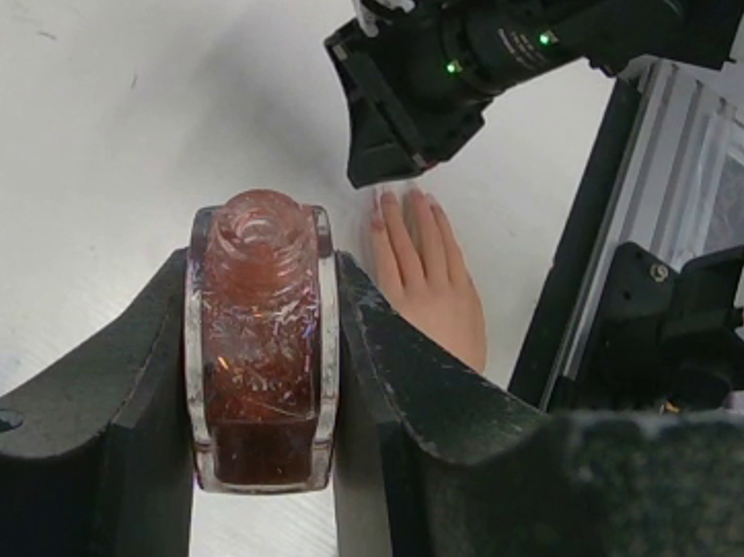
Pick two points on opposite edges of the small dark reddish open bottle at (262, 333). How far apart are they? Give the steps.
True size ≈ 4.7 cm
Edges: (262, 190), (262, 494)
Size in pixels = 494 - 190 = 304 px
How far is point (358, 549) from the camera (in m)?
0.09
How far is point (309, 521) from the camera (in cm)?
50.2
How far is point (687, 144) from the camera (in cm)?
72.9
